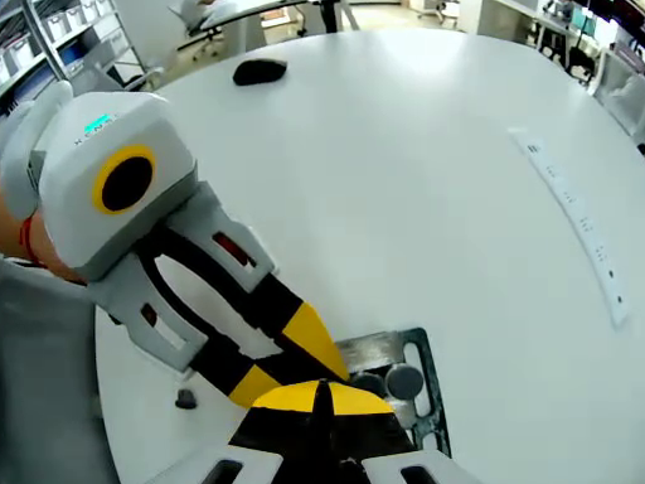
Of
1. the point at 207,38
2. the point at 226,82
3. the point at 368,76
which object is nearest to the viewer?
the point at 368,76

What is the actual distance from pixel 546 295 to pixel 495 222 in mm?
90

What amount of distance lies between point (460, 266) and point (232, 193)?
0.764ft

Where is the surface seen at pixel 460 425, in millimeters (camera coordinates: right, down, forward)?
(106, 137, 147)

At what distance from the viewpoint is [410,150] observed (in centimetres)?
27.5

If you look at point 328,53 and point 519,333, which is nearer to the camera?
point 519,333

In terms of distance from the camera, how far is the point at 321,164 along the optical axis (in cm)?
27.4

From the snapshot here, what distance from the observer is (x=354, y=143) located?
28.7cm

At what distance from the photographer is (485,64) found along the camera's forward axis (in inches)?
15.69

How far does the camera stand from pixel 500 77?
37.2 centimetres

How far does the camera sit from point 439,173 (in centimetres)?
25.7

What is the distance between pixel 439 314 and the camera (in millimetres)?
191

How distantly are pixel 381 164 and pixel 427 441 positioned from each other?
258 millimetres

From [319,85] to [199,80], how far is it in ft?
0.900

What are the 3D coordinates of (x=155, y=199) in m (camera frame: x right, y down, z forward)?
(-0.064, -0.017, 0.088)

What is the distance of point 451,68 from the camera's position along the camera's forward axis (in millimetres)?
379

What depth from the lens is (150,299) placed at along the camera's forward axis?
0.321ft

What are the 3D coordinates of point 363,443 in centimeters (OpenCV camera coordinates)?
(1.2, 5.7, 6.0)

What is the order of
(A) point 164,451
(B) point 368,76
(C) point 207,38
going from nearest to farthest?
(A) point 164,451, (B) point 368,76, (C) point 207,38

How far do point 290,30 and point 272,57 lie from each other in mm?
2878

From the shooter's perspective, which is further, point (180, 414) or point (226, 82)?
point (226, 82)

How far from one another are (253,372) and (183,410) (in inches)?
5.27

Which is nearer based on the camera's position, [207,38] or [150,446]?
[150,446]
